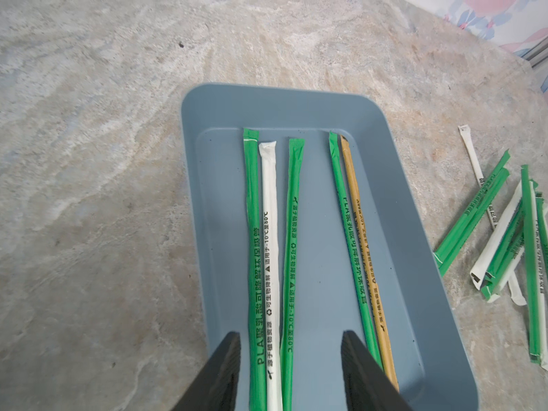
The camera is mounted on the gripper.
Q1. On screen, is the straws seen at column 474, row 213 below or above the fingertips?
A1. Above.

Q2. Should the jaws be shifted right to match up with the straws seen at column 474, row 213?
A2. Yes.

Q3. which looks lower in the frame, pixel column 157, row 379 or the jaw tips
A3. Pixel column 157, row 379.

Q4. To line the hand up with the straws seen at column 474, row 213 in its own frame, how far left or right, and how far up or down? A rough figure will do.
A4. Right 9 in; down 2 in.

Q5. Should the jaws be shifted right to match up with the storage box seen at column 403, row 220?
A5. Yes.

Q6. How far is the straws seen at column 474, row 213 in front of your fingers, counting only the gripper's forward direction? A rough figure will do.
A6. 7 in.

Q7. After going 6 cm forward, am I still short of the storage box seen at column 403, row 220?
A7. Yes.

